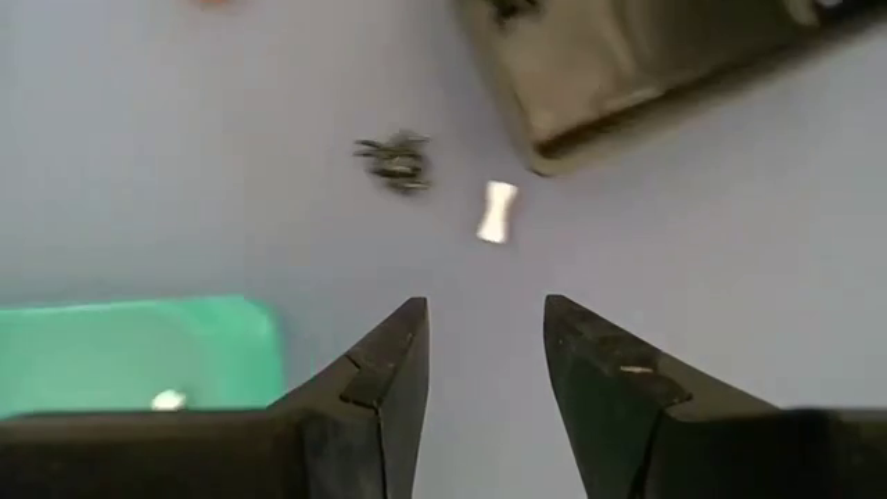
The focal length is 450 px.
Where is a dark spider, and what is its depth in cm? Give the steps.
Location: (395, 158)
Edge pixels: (368, 163), (426, 161)
Span in the image = sqrt((426 - 368)^2 + (163 - 161)^2) = 58 px
Physical span ≈ 2.5 cm
Depth = focal length * physical span / span in the image = 450 * 2.5 / 58 = 19.4 cm
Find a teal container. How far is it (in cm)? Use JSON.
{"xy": [125, 352], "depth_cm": 19.5}
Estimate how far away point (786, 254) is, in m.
0.189
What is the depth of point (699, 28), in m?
0.186
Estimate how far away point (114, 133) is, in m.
0.196
